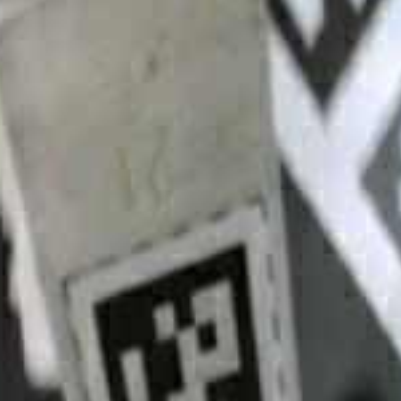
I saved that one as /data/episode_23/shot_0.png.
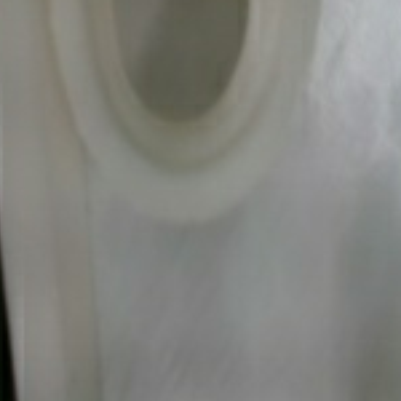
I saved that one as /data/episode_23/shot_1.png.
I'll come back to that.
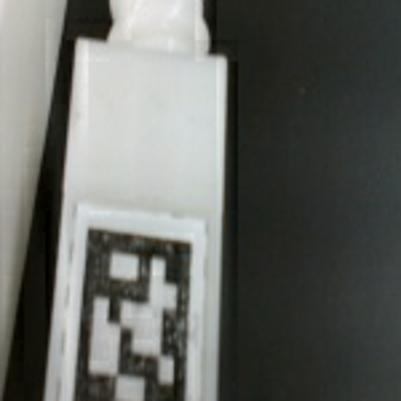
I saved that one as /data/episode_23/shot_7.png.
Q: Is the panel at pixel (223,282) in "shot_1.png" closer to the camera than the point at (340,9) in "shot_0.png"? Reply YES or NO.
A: YES
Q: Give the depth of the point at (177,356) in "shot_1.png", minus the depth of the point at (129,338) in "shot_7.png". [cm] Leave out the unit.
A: 2.0
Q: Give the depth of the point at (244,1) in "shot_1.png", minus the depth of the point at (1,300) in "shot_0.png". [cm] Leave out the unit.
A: -3.6
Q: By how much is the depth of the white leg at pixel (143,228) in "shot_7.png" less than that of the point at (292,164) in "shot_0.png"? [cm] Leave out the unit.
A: 4.7
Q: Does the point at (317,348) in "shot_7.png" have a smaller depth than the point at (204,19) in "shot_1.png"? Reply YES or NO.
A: NO
